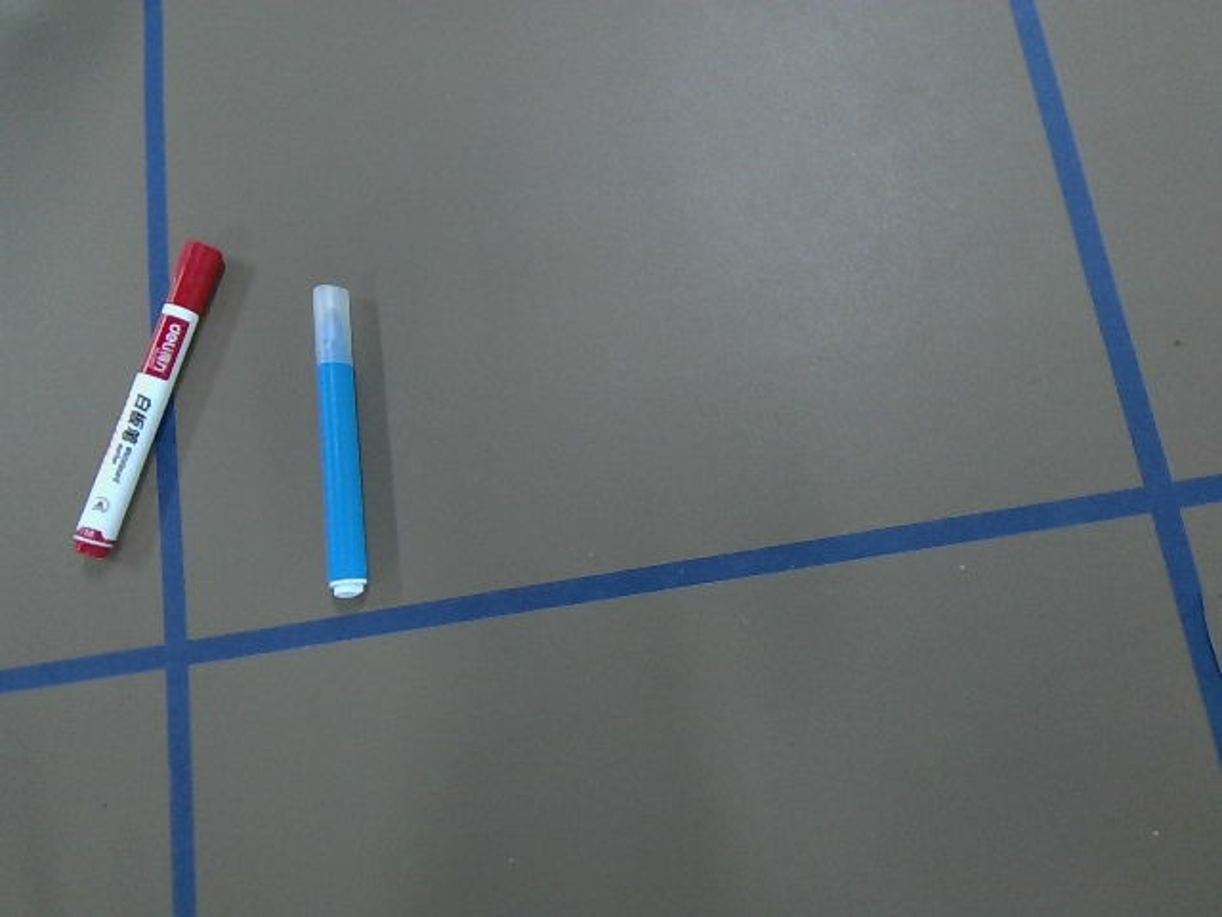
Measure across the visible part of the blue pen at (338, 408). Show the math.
Physical size ≈ 13.5 cm
Opposite edges: (332, 284), (349, 599)
Size in the image = √((349 − 332)² + (599 − 284)²) = 315 px
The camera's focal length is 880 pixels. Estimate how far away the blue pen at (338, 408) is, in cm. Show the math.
Depth = focal length × physical size / size in the image = 880 × 13.5 / 315 = 37.7 cm
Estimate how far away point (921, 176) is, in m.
0.365
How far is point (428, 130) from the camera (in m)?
0.403
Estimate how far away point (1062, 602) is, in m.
0.324
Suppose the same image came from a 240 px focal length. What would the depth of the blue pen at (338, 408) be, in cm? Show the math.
Depth = focal length × physical size / size in the image = 240 × 13.5 / 315 = 10.3 cm
